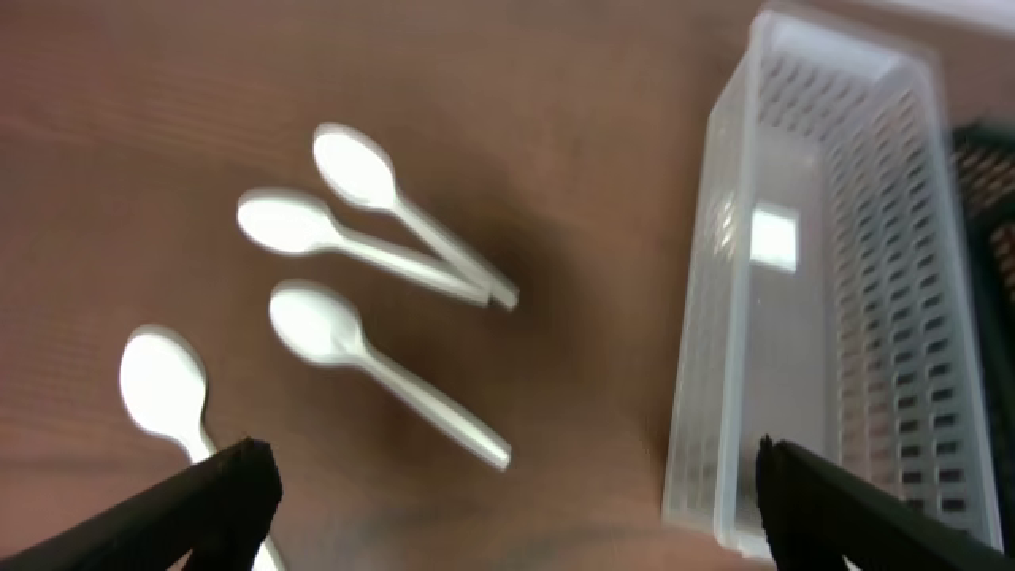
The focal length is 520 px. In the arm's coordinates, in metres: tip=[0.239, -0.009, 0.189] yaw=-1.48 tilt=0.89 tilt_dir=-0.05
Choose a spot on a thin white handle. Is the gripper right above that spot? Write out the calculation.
Thin white handle: pixel (428, 402)
Spot straight below the gripper: (446, 498)
Gap right in the image ≈ -0.012 m
Gap up in the image ≈ 0.051 m
Image right, in the arm's axes = (cos(yaw), sin(yaw)) = (cos(-1.48), sin(-1.48)) = (0.091, -0.996)
Image up, in the arm's axes = (-sin(yaw), cos(yaw)) = (0.996, 0.091)
Move = gap right × image right + gap up × image up = -0.012 × (0.091, -0.996) + 0.051 × (0.996, 0.091) = (0.050, 0.017) m
Goal = tip + move = (0.239, -0.009) + (0.050, 0.017) = (0.289, 0.008) m
Distance to move = √(0.050² + 0.017²) = 0.053 m
Lined up (within 0.02 m)? 0.053 ≥ 0.02, so no
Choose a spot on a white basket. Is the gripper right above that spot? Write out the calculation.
White basket: pixel (830, 365)
Spot straight below the gripper: (446, 498)
Gap right in the image ≈ 0.253 m
Gap up in the image ≈ 0.084 m
Image right, in the arm's axes = (cos(yaw), sin(yaw)) = (cos(-1.48), sin(-1.48)) = (0.091, -0.996)
Image up, in the arm's axes = (-sin(yaw), cos(yaw)) = (0.996, 0.091)
Move = gap right × image right + gap up × image up = 0.253 × (0.091, -0.996) + 0.084 × (0.996, 0.091) = (0.107, -0.244) m
Goal = tip + move = (0.239, -0.009) + (0.107, -0.244) = (0.346, -0.253) m
Distance to move = √(0.107² + (-0.244)²) = 0.266 m
Lined up (within 0.02 m)? 0.266 ≥ 0.02, so no
